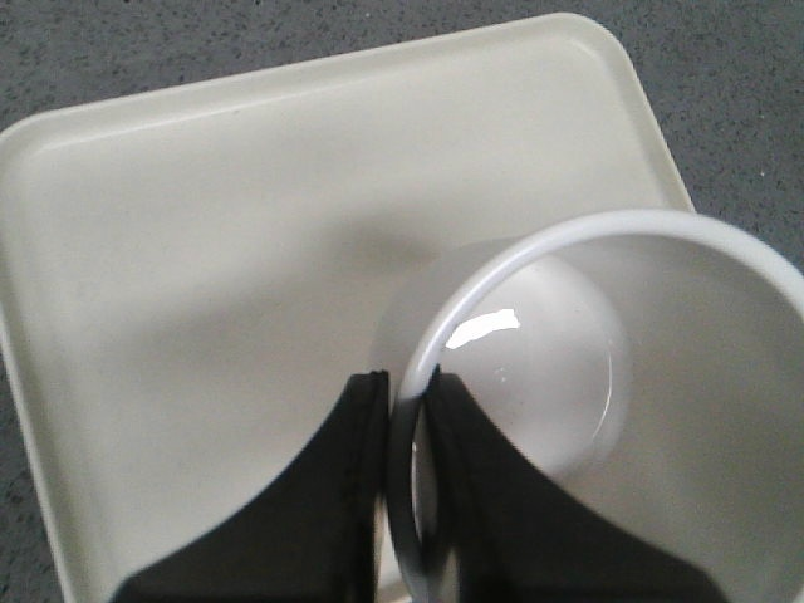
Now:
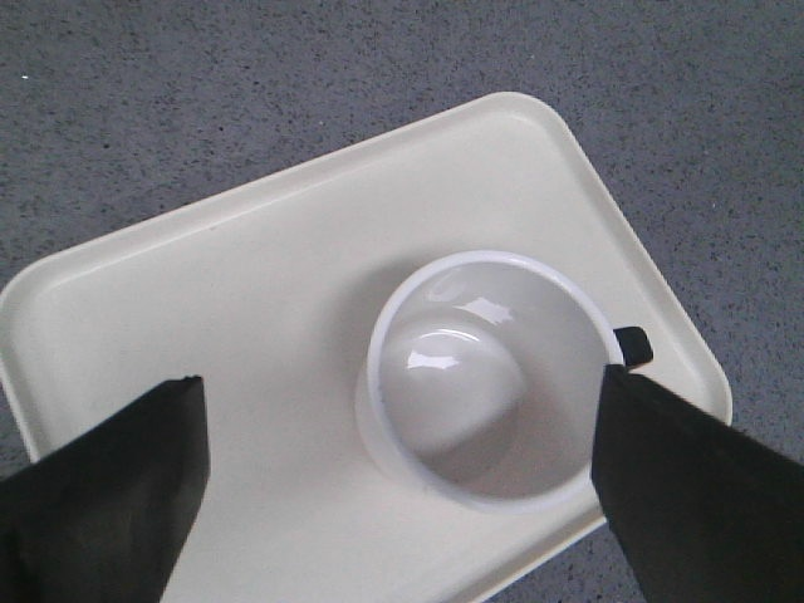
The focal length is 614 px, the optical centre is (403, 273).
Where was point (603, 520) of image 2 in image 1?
hidden
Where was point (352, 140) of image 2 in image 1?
[399, 39]
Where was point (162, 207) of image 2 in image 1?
[182, 79]
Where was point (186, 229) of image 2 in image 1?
[208, 107]
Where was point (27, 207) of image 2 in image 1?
[28, 55]
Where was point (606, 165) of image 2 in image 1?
[661, 113]
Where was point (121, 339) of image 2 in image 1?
[123, 219]
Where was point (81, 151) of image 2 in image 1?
[95, 0]
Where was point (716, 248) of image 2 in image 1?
[760, 218]
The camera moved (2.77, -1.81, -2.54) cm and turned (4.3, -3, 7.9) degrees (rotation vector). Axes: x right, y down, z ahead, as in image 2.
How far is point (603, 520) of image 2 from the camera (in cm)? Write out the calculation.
Same point in image 1: hidden, so can't triangulate
Depth ≈ 28.4 cm
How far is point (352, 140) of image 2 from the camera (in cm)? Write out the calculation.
Same point in image 1: (399, 39)
Lens distortion: small
With the camera's turn undone = (399, 39) rotated by (-4.3, 3, -7.9) degrees = (403, 91)
Disparity in x = 403 - 352 = 51 px
Pixels from centre = 403 - 403 = 0 px
Depth = (focal length * move right - pixels from centre * move ahead) / disparity = (614 * 2.77 - 0 * (-2.54)) / 51 = (1700.78 - 0) / 51 = 1700.78 / 51 = 33.3 cm
